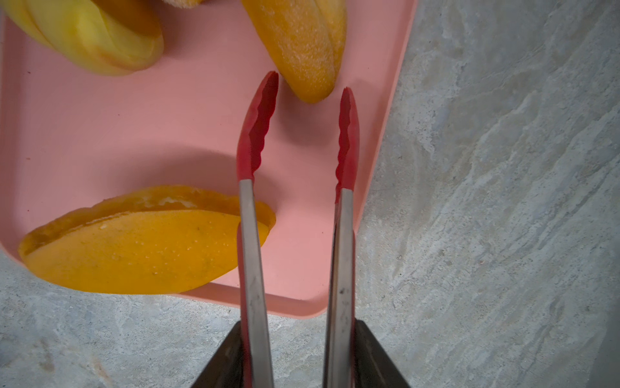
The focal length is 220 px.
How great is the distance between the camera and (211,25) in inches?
6.32

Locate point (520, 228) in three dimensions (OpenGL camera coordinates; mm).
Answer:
(215, -16, -211)

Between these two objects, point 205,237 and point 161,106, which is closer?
point 205,237

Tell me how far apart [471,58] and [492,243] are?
0.519 ft

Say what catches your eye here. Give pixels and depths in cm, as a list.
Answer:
- long loaf [302, 44]: 12.3 cm
- pink tray [100, 134]: 16.5 cm

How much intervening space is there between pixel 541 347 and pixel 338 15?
1.170 ft

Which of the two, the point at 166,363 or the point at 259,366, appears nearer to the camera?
the point at 259,366

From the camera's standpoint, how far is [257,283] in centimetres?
8.7

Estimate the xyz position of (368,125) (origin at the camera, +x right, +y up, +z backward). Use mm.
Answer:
(58, 65, -180)

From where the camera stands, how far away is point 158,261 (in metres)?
0.136

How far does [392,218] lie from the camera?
0.198m

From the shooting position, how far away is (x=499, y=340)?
0.745 feet

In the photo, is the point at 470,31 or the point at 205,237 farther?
the point at 470,31

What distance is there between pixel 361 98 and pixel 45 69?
23.2 cm

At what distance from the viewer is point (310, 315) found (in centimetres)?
18.8

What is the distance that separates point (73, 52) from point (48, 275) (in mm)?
112

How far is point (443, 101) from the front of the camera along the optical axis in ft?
0.615

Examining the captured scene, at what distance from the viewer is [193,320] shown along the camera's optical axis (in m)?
0.195
